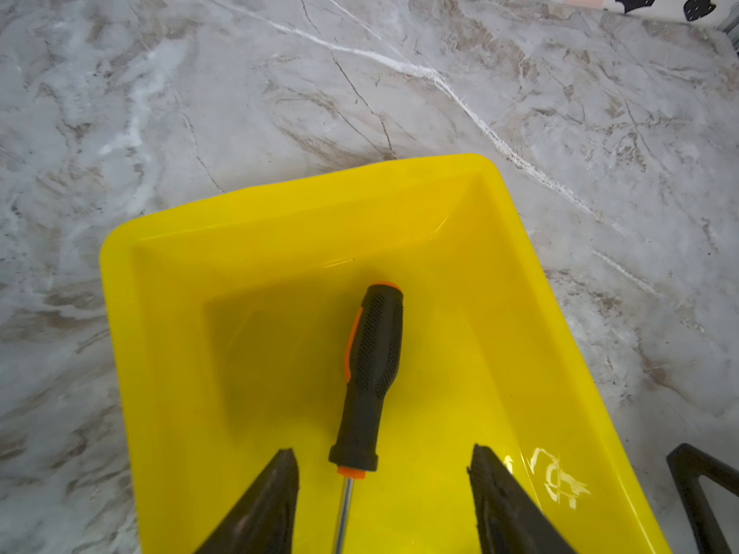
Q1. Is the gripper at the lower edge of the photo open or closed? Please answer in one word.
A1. Open

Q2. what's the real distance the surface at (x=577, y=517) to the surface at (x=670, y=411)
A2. 133 mm.

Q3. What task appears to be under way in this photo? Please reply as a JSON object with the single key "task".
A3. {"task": "picking up a hand tool from a yellow container or placing it there"}

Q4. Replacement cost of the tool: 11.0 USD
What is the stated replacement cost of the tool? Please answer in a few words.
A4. 11.0 USD

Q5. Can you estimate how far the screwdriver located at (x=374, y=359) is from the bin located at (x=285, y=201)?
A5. 85 mm.

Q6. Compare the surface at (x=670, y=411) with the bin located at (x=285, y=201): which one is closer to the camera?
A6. The bin located at (x=285, y=201).

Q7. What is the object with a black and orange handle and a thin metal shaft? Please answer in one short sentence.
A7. It is a screwdriver.

